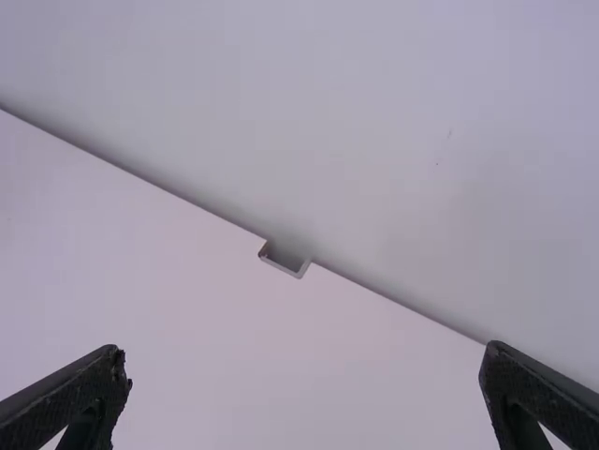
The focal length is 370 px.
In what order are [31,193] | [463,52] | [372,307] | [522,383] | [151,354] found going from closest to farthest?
[522,383]
[463,52]
[151,354]
[372,307]
[31,193]

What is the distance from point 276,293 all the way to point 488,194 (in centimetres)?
25.5

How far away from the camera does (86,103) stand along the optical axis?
51.2cm

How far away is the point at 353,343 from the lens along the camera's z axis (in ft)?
1.38

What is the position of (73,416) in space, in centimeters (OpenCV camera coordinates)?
(-4.7, 3.9, 7.5)

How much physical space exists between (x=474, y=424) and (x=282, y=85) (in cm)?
39.6

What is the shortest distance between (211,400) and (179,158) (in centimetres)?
30.7

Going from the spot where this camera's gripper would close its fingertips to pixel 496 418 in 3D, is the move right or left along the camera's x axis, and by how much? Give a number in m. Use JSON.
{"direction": "right", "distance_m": 0.046}

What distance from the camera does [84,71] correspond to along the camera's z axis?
46.9cm

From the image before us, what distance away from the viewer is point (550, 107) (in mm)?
257

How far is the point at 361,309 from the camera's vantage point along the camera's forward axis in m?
0.45

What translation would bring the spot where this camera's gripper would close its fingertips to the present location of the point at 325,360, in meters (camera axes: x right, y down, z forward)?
(0.026, 0.109, 0.308)

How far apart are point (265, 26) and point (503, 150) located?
0.22 metres

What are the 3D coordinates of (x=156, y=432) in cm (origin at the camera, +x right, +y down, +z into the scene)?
(-13.4, 18.9, 33.9)

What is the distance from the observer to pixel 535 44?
0.778 ft

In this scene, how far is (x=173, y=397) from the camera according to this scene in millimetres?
359

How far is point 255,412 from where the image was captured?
0.36 meters

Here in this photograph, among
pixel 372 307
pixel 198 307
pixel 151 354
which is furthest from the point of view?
pixel 372 307

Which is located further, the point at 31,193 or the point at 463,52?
the point at 31,193

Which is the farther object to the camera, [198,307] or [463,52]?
[198,307]

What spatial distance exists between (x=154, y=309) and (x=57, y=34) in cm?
35.8

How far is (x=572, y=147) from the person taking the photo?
0.27 meters

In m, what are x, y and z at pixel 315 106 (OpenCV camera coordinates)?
(0.014, -0.116, 0.345)

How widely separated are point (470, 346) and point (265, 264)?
10.53 inches

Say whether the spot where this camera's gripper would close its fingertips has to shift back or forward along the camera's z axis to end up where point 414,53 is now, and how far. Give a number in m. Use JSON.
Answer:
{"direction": "forward", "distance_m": 0.180}

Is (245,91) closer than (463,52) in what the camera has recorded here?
No

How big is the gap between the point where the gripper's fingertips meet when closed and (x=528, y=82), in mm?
262
